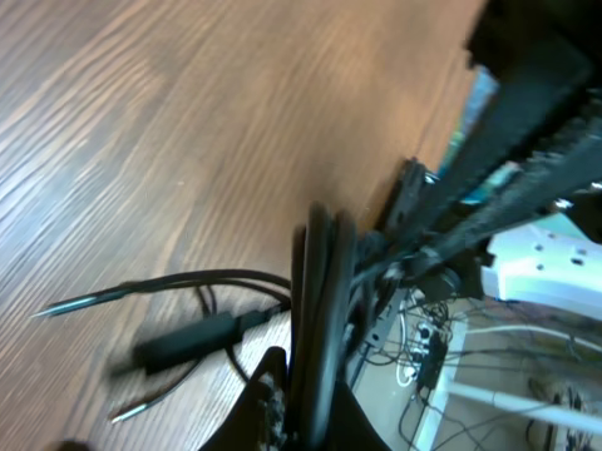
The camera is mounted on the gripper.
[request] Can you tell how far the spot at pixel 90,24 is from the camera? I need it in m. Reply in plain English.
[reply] The depth of the spot at pixel 90,24 is 0.373 meters.
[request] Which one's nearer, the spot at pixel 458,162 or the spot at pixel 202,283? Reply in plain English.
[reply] Of the spot at pixel 458,162 and the spot at pixel 202,283, the camera is closer to the spot at pixel 458,162.
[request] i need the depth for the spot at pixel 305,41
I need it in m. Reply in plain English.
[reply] The z-distance from the camera to the spot at pixel 305,41 is 0.497 meters.
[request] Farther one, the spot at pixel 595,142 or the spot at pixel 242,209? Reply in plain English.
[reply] Comparing how far the spot at pixel 595,142 and the spot at pixel 242,209 are from the camera, the farther is the spot at pixel 242,209.
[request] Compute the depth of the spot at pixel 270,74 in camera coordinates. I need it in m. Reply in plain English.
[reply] The camera is separated from the spot at pixel 270,74 by 0.466 meters.
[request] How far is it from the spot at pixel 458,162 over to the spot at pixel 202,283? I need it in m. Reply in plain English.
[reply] The vector from the spot at pixel 458,162 to the spot at pixel 202,283 has a length of 0.320 meters.
